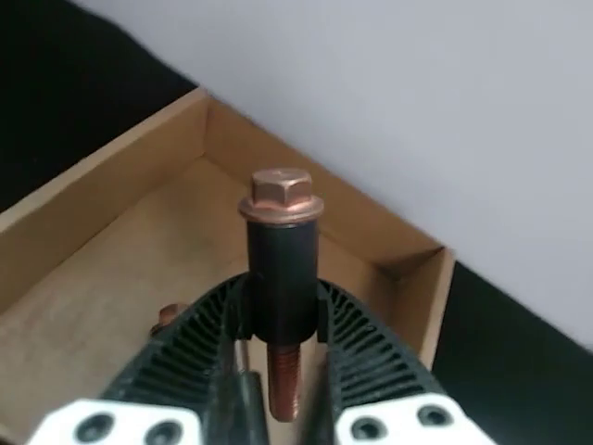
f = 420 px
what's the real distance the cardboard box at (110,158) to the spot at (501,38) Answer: 22.1 centimeters
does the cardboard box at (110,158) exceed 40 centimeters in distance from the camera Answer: No
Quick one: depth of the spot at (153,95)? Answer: 34.5 centimeters
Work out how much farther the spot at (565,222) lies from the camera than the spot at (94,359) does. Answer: 6.8 centimeters
